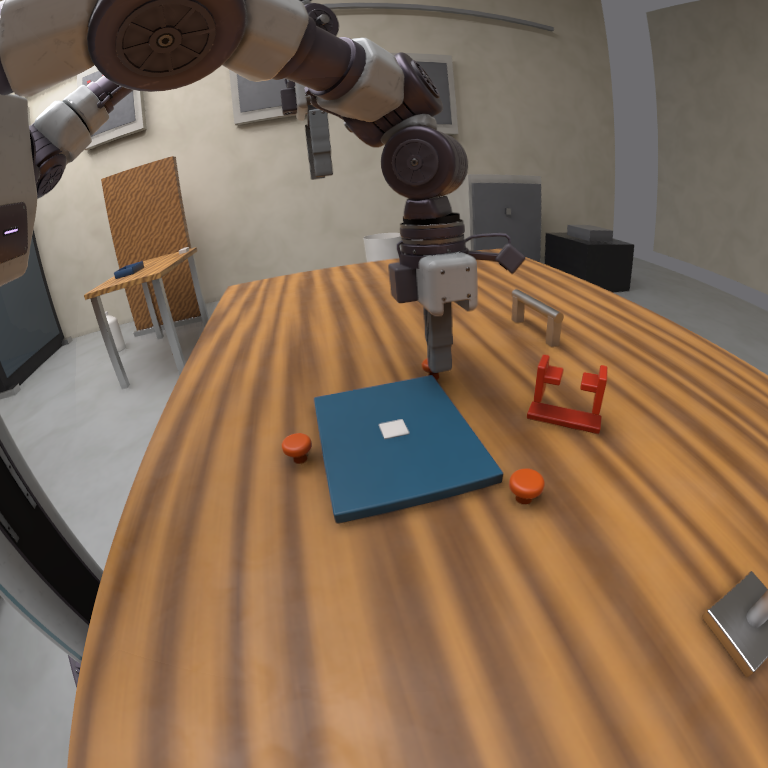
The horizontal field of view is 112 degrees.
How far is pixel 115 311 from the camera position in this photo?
3521 mm

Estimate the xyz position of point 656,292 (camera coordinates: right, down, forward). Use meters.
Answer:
(2.625, -0.881, 3.084)

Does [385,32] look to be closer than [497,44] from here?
Yes

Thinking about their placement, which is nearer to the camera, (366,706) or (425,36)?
(366,706)

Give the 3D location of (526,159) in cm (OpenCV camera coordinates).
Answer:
(162.4, -255.9, 377.2)

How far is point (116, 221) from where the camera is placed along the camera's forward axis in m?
2.644

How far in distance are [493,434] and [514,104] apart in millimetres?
4597

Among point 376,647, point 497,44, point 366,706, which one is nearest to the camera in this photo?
point 366,706

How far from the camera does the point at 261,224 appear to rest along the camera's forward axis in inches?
139.54

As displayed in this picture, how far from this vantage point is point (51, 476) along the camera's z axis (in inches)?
56.63

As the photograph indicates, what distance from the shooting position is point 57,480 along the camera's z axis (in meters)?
1.414

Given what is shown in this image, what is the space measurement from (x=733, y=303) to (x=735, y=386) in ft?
13.131

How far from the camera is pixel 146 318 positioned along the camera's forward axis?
311.6 centimetres

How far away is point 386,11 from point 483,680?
4664 mm

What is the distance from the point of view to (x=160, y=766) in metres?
0.117

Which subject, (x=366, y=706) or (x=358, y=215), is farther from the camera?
(x=358, y=215)

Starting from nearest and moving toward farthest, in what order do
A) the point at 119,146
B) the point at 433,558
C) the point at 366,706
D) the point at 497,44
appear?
1. the point at 366,706
2. the point at 433,558
3. the point at 119,146
4. the point at 497,44

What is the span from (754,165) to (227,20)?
5.823 m

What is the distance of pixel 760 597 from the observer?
140 mm

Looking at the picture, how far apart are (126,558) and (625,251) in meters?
3.795

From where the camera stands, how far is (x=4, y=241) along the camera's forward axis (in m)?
0.289

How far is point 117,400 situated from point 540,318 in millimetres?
2432

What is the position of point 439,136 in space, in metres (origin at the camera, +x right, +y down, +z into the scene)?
(0.047, -0.210, 0.285)
